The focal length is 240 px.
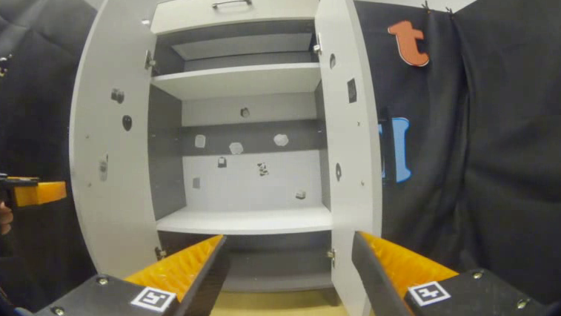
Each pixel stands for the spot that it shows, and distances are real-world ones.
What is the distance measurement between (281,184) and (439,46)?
3.420 ft

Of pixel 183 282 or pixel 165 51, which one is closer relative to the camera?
pixel 183 282

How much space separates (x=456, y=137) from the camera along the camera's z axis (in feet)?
2.882

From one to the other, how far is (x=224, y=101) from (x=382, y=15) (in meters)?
0.896

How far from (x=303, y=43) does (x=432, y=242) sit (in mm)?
1204

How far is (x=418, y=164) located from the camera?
924 mm

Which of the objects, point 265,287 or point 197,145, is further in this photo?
point 197,145

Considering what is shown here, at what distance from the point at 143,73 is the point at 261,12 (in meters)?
0.376

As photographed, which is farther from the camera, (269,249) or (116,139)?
(269,249)

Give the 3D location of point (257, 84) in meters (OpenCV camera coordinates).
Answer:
(-0.072, -0.254, 0.699)

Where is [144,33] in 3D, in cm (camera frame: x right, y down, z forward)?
(-36.7, -36.2, 47.4)

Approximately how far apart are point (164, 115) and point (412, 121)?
96.7 cm

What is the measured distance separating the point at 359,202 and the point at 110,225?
0.475 meters

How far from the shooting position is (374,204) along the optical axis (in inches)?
12.22

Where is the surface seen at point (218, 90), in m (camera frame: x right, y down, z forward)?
(-0.203, -0.243, 0.723)

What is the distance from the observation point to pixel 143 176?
0.537 m

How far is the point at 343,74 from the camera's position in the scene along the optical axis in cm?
38.9

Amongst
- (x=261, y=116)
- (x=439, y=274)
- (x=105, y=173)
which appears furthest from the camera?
(x=261, y=116)

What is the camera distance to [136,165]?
1.661ft

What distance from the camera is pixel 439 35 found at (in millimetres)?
831

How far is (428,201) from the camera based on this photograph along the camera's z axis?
0.940m

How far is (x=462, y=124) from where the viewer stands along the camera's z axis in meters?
0.863

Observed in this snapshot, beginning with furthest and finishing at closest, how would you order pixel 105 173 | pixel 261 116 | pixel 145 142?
pixel 261 116 > pixel 145 142 > pixel 105 173
